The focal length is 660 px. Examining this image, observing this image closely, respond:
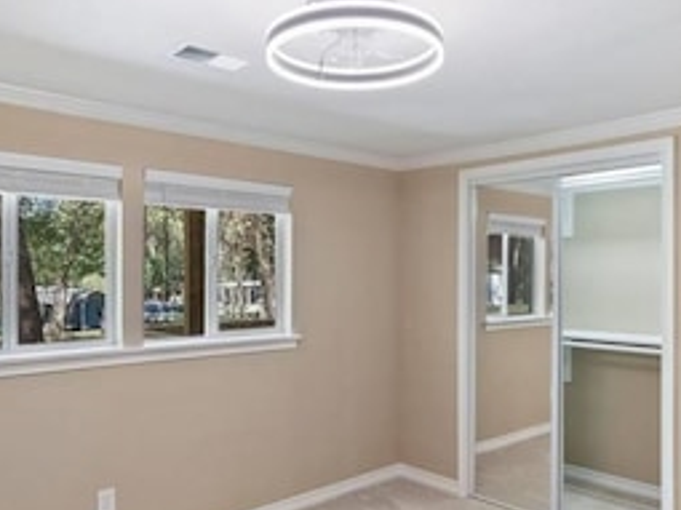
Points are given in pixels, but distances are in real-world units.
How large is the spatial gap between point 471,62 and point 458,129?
116cm

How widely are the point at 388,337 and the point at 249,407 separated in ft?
3.92

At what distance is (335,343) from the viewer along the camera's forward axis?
434 centimetres

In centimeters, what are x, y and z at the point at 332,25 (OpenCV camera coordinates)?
(0, -58, 175)

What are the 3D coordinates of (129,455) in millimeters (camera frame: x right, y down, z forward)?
(-1027, 1015, 3424)

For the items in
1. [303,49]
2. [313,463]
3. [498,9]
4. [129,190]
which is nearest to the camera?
[498,9]

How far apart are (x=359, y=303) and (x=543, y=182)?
1.45 m

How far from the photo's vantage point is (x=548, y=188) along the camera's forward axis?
4133 mm

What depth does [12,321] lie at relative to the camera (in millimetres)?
3212

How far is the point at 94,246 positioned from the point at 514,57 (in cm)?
222

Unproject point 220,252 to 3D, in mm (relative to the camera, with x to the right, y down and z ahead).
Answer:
(-656, -3, 3941)

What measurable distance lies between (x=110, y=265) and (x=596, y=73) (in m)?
2.48

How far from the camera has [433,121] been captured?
11.6 feet

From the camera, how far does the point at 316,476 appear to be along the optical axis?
164 inches

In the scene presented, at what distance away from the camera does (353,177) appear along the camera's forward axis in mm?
4469

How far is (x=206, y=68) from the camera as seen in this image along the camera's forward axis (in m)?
2.79

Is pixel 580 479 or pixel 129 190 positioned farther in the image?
pixel 580 479

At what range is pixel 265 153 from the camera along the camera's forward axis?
4017mm

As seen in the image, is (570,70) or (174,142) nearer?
(570,70)

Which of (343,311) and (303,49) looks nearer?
(303,49)

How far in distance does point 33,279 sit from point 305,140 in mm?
1688

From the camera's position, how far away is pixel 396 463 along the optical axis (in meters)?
4.63

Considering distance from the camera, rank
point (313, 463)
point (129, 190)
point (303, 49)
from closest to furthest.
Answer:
point (303, 49)
point (129, 190)
point (313, 463)
